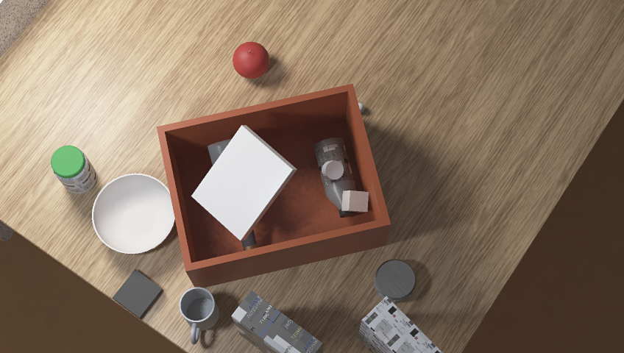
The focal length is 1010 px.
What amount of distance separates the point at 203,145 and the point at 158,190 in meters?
0.13

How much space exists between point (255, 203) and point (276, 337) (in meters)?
0.27

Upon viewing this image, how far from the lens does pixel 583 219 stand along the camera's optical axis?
2.84 m

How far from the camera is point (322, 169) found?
6.742 ft

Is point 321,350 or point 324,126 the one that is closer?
point 321,350

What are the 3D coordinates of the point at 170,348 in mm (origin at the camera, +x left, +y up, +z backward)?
(383, -464, -2731)

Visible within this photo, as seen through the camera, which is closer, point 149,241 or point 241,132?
point 241,132

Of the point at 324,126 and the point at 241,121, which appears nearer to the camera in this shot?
the point at 241,121

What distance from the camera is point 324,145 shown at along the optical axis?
2095 millimetres

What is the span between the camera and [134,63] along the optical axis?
2224 millimetres

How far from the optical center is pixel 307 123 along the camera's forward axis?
2.14 metres

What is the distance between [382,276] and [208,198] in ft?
1.26

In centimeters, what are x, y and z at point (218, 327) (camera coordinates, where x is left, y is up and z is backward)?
(19.0, -30.6, -204.3)

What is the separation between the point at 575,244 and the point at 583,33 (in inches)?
30.54

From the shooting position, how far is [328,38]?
2.24 m

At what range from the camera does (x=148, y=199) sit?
212.1cm

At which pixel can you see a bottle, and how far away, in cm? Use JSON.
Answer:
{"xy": [342, 183], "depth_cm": 206.7}

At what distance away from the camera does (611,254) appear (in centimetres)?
280.4
